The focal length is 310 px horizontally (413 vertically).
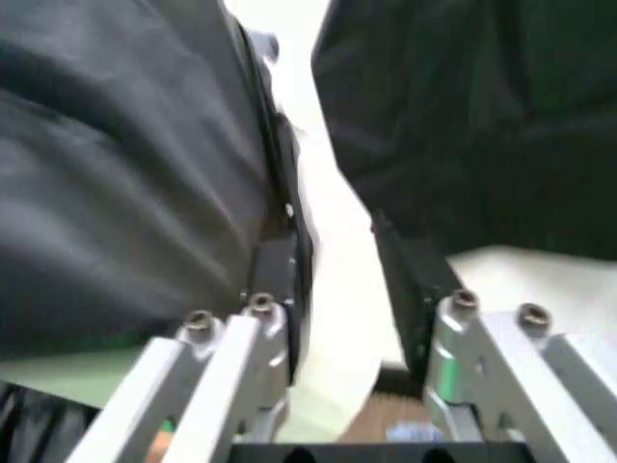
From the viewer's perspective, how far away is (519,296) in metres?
0.39

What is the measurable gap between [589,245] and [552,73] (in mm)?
133

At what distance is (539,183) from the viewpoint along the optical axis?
1.028ft

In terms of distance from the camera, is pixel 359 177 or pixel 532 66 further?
pixel 359 177

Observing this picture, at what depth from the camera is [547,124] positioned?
0.956ft

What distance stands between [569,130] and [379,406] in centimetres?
41.5

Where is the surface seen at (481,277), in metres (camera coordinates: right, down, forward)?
(0.233, 0.043, 0.409)

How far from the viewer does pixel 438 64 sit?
327 mm

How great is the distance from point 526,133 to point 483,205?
0.07 m

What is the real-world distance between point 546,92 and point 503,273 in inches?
6.96

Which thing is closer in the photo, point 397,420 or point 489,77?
point 489,77

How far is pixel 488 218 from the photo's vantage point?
1.174 ft

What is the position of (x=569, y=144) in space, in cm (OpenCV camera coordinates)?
(24.6, -6.2, 28.7)

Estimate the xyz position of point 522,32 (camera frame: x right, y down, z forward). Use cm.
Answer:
(19.7, -13.7, 28.0)

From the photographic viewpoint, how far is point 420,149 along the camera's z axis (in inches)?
14.41

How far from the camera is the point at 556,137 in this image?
0.29 metres

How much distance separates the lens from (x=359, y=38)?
0.35 metres

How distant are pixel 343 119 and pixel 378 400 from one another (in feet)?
1.25

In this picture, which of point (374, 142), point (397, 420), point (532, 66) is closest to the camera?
point (532, 66)

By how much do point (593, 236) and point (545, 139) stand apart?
3.36 inches

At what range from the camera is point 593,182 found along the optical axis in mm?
285

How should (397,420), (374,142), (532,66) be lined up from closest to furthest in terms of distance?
(532,66), (374,142), (397,420)
